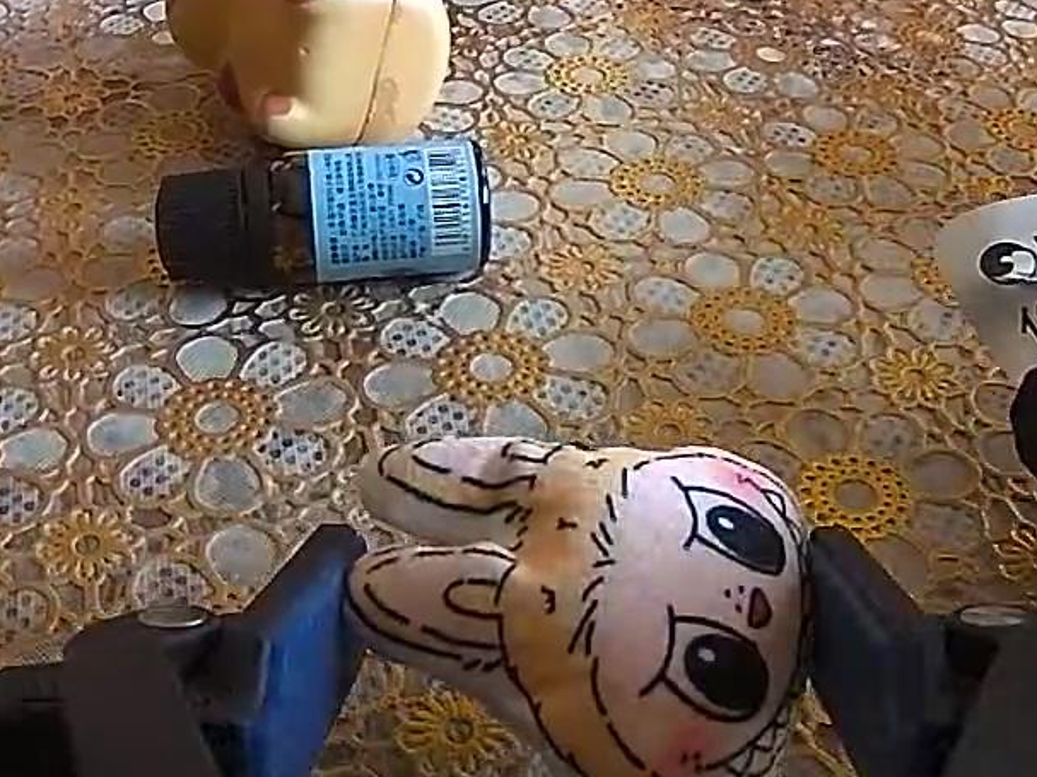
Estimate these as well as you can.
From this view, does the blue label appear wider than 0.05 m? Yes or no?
no
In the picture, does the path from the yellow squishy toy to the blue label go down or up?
down
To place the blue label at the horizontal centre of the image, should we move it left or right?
right
